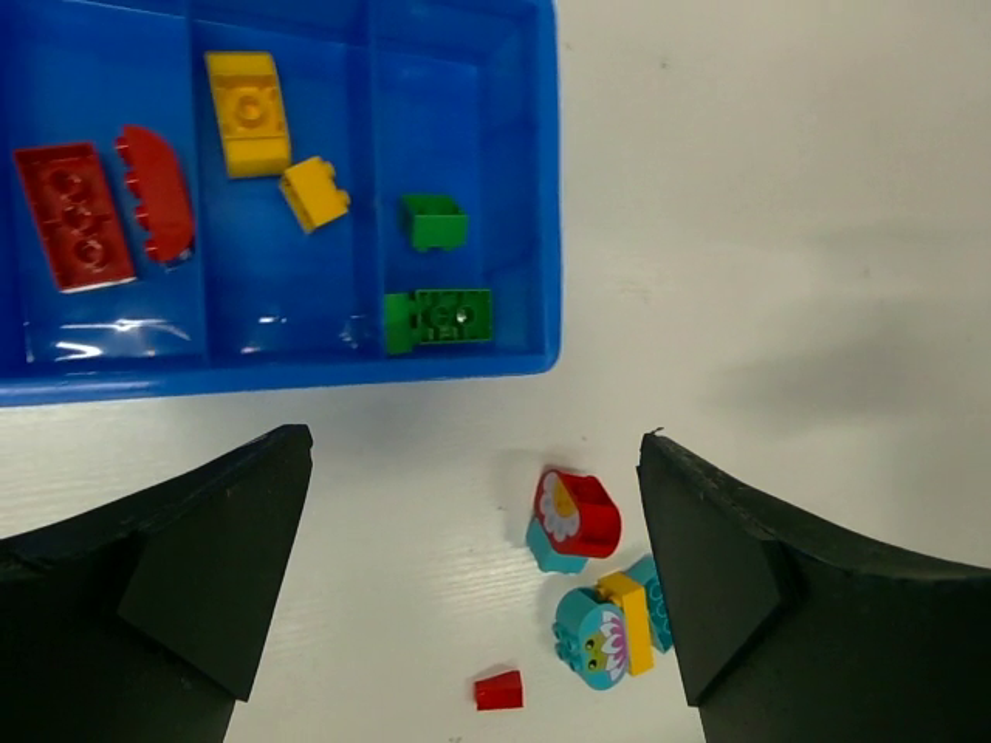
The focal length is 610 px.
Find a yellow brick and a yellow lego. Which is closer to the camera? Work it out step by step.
Yellow brick: pixel (617, 587), depth ≈ 43.3 cm
Yellow lego: pixel (253, 124), depth ≈ 30.6 cm
Comparison: 30.6 < 43.3
Answer: yellow lego
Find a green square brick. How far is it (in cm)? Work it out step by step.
Position in the image: (435, 223)
Opposite edges: (403, 223), (466, 223)
Apparent span = 466 − 403 = 63 px
Physical span ≈ 3.6 cm
Distance = focal length × physical span / apparent span = 610 × 3.6 / 63 = 34.9 cm
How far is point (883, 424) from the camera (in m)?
0.578
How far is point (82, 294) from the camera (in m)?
0.299
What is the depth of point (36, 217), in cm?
27.0
